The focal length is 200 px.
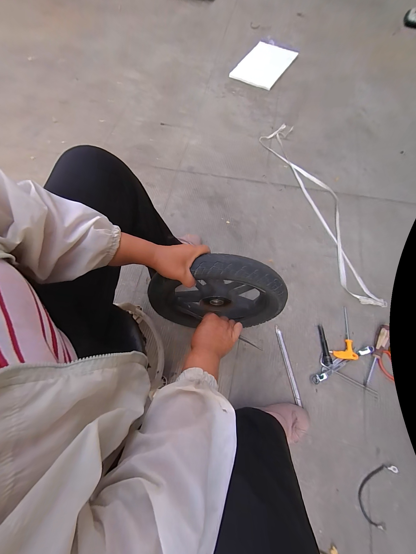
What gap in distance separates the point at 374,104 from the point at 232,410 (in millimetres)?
1603

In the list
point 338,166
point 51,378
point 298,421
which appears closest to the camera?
point 51,378

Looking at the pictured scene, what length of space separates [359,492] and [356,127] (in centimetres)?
148.0

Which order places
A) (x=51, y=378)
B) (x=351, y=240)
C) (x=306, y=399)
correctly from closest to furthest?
(x=51, y=378)
(x=306, y=399)
(x=351, y=240)

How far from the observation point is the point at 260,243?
0.804 metres

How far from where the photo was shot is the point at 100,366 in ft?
0.733

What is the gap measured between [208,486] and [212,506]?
0.015 meters

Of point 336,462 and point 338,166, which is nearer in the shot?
point 336,462

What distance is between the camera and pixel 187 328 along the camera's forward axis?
70.1 cm

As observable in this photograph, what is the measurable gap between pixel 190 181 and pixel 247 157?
299 mm

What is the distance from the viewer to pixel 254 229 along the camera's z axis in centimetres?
83.1

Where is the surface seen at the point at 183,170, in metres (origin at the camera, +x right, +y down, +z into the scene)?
(-0.115, -0.497, 0.943)

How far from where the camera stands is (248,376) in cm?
63.0

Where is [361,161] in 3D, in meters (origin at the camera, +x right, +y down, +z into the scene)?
(0.761, -0.571, 1.002)

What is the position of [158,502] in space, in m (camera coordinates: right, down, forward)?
(-0.042, 0.192, 0.172)

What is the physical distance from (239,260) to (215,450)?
0.296 meters

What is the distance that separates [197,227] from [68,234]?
598 millimetres

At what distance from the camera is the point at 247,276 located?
0.404 meters

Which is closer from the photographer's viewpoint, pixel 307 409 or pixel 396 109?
pixel 307 409

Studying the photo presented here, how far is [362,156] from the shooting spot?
1.006m

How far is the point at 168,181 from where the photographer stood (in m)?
0.925

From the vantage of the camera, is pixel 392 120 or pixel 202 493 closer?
pixel 202 493

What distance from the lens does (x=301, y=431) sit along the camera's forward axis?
1.831 ft
